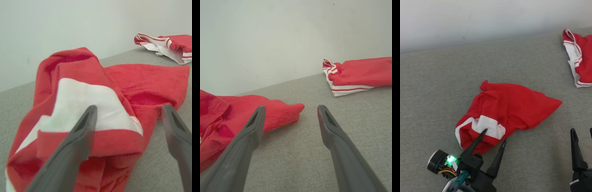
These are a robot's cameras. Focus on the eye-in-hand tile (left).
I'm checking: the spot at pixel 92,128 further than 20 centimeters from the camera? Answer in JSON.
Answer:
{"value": false}
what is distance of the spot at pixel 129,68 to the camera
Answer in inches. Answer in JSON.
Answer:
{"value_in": 10.0}
